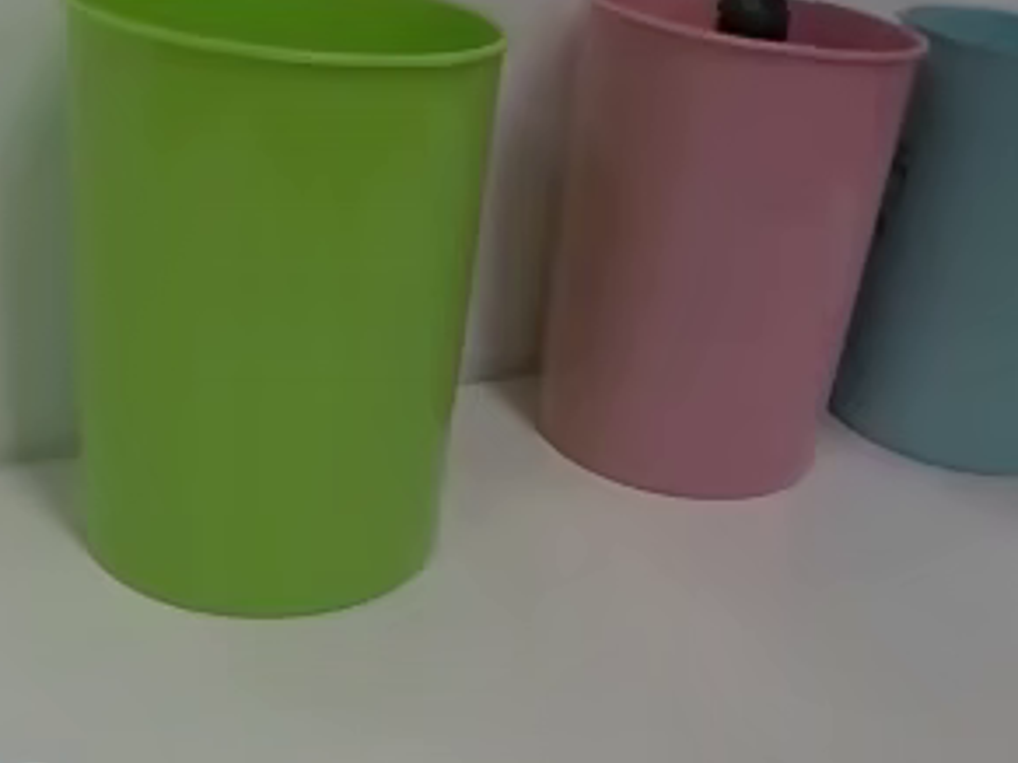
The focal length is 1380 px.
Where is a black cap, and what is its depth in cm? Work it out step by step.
Location: (757, 5)
Endpoints: (715, 10), (788, 10)
Apparent span = 788 - 715 = 73 px
Real span: about 3.1 cm
Distance from the camera = focal length * real span / apparent span = 1380 * 3.1 / 73 = 58.6 cm
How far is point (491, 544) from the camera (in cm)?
57.3
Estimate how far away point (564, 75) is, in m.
0.658
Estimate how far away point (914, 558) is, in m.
0.614
